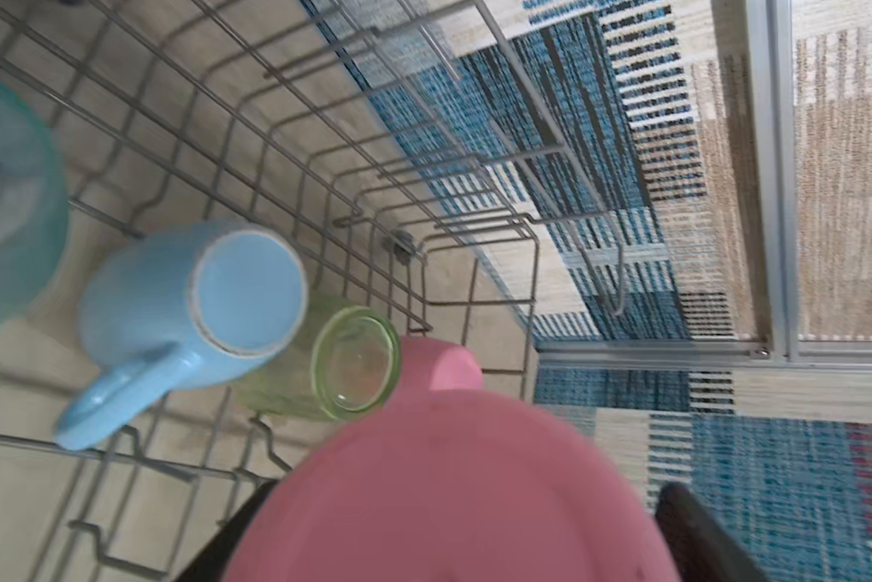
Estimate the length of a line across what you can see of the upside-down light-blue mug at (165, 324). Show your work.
Actual size ≈ 7.5 cm
Opposite edges: (128, 246), (195, 388)
Apparent size = √((195 - 128)² + (388 - 246)²) = 157 px
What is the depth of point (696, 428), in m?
0.742
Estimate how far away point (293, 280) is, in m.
0.246
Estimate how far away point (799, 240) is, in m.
0.580
